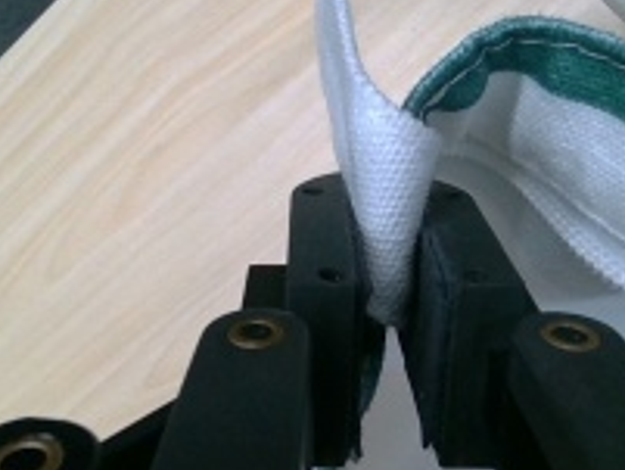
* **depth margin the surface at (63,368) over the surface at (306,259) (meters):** 0.197
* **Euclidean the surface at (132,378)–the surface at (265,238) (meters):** 0.081
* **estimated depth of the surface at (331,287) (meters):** 0.085
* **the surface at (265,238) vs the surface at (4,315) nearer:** surface at (265,238)
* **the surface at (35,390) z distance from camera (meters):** 0.294
